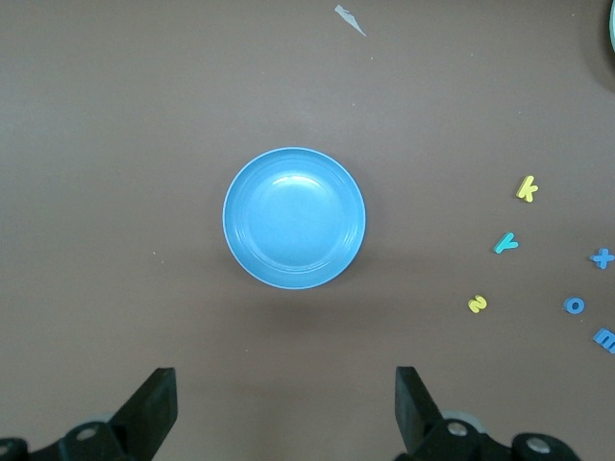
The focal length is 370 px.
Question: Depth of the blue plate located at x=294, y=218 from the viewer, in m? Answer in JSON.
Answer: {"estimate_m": 0.535}

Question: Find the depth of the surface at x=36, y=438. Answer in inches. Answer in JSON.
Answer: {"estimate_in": 23.6}

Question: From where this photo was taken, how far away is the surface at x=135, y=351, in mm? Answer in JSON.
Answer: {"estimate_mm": 576}

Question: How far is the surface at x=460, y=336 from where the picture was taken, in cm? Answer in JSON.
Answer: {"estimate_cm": 56.1}

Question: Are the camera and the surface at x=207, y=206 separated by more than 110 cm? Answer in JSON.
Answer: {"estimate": false}

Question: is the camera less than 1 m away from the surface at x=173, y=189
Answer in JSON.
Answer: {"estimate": true}

